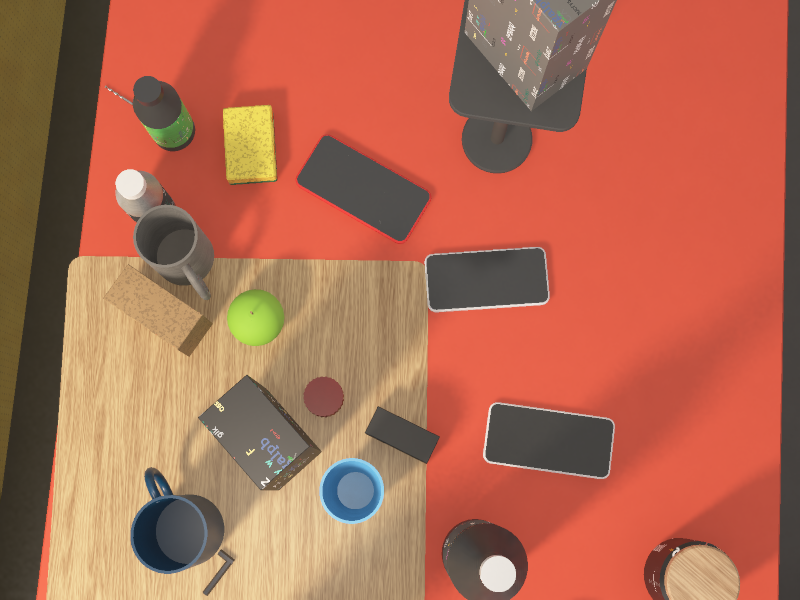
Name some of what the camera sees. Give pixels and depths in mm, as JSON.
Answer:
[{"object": "phone", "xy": [486, 279], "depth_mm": 1289}, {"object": "bottle", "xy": [163, 113], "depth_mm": 1219}]

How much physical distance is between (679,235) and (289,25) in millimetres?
530

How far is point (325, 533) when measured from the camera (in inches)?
49.21

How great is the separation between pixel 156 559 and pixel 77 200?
103.7cm

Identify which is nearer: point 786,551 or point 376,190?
point 376,190

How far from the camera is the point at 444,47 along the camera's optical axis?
4.416 feet

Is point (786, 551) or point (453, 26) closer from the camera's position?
point (453, 26)

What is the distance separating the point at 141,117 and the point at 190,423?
0.347m

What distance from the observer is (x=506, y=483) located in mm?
1260

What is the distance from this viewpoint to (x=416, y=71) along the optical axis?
4.400 ft

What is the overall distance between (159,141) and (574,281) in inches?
20.02

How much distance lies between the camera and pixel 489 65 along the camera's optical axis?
3.320 ft

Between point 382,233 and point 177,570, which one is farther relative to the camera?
point 382,233

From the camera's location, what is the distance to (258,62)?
1.343 m

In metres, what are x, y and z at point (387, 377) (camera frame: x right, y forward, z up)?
(-0.014, 1.279, -0.089)

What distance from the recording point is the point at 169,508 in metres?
1.251

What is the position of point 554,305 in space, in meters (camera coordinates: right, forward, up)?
(0.179, 1.293, -0.006)

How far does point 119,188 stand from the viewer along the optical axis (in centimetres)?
118.7
